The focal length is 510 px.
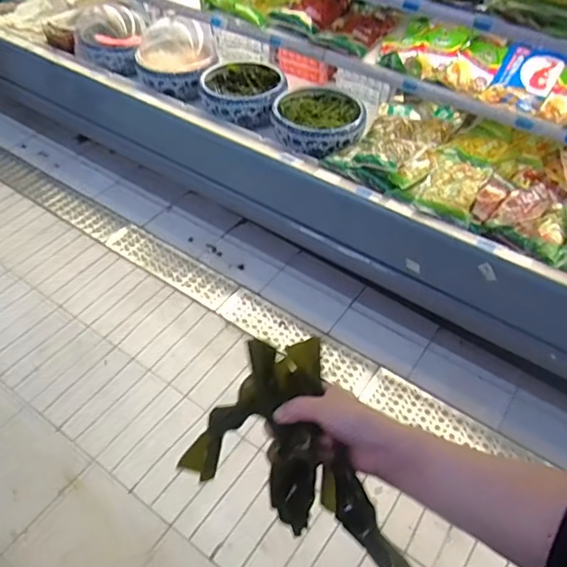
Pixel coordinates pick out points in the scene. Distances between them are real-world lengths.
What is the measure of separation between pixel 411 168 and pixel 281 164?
37.7cm

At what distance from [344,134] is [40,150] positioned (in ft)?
4.135

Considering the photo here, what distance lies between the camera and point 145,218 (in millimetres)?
1875

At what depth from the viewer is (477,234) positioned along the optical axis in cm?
128.3

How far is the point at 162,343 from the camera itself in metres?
1.607

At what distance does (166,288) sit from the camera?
1.723m

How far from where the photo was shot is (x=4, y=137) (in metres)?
2.040

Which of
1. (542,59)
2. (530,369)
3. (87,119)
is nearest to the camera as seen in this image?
(542,59)

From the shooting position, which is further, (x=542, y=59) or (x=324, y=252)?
(x=324, y=252)

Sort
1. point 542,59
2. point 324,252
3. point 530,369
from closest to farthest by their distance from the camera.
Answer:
point 542,59, point 530,369, point 324,252

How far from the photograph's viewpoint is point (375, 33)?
141.9 centimetres

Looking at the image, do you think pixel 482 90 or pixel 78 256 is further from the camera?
pixel 78 256

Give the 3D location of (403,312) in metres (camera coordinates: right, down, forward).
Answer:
(0.381, 0.093, 1.620)

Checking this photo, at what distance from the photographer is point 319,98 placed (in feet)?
5.054

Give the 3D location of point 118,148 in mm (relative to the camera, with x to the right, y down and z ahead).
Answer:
(-632, -517, 1974)

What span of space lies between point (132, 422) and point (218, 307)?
1.472 ft

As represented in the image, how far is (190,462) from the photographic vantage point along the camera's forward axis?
0.521 metres

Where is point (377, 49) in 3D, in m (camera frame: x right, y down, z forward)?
(0.262, -0.651, 1.414)

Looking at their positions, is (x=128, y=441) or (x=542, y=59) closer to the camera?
(x=542, y=59)

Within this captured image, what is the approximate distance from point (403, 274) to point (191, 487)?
81.5cm

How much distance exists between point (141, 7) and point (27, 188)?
2.586 ft

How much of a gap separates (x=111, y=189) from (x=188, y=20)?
2.261 feet

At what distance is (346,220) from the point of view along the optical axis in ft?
4.893
